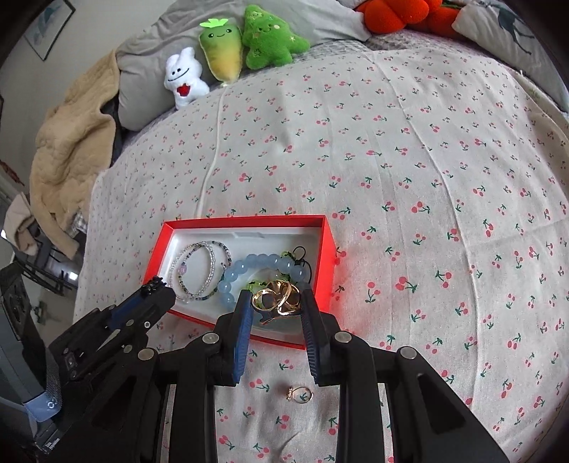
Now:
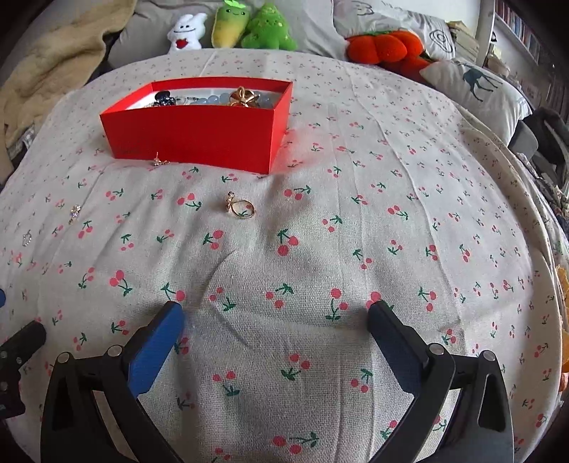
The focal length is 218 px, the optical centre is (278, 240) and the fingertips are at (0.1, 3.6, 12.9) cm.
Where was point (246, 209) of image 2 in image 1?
[305, 392]
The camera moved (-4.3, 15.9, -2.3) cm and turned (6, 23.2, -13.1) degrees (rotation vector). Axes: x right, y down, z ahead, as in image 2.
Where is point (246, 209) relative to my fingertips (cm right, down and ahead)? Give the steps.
Match in image 1: (305, 392)
Lens distortion: too large to triangulate
Depth by eye ~ 14.6 cm
Right of the camera = (x - centre x) * depth / focal length = (246 - 278) * 14.6 / 218 = -2.1 cm
Down from the camera = (y - centre y) * depth / focal length = (209 - 240) * 14.6 / 218 = -2.1 cm
From the fingertips = (right, down, depth) - fingertips = (-2.1, -2.1, 14.6) - (0.1, 3.6, 12.9) = (-2.2, -5.7, 1.7) cm
Between the fingers? no
